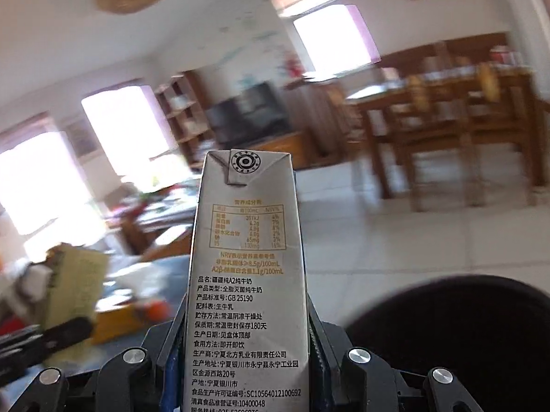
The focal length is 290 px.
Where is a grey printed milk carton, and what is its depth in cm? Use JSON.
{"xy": [246, 318], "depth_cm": 9.7}
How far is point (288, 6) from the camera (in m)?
3.000
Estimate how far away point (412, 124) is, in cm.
169.6
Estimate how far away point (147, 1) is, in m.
2.159
